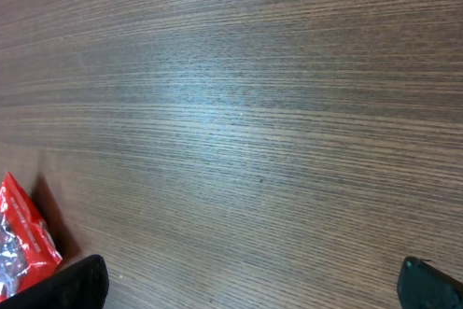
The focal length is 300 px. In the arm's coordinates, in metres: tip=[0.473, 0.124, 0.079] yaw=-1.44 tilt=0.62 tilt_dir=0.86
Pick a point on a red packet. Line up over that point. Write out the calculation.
Red packet: at (16, 259)
Spot straight below the gripper: (319, 223)
Error right in the picture ~ -0.264 m
Error up in the picture ~ -0.052 m
Picture right, in the arm's axes = (cos(yaw), sin(yaw)) = (cos(-1.44), sin(-1.44)) = (0.130, -0.991)
Picture up, in the arm's axes = (-sin(yaw), cos(yaw)) = (0.991, 0.130)
Move = error right * picture right + error up * picture up = -0.264 * (0.130, -0.991) + (-0.052) * (0.991, 0.130) = (-0.086, 0.255) m
New position = tip + move = (0.473, 0.124) + (-0.086, 0.255) = (0.387, 0.379) m
Distance to move = sqrt((-0.086)**2 + 0.255**2) = 0.269 m
Already lined up (within 0.02 m)? 0.269 >= 0.02, so no
